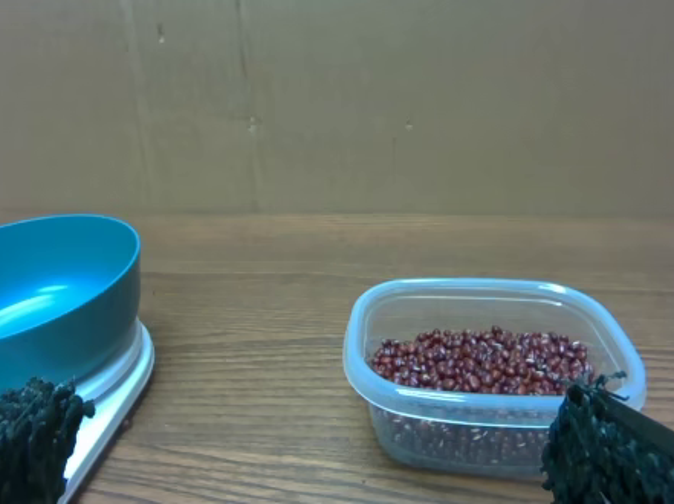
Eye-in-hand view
> Would the scale seen at (112, 387) be right of centre in a horizontally flipped copy of this image?
Yes
> If the robot shifts sideways to the camera's left, does it go away from or toward the bowl seen at (6, 310)?
Toward
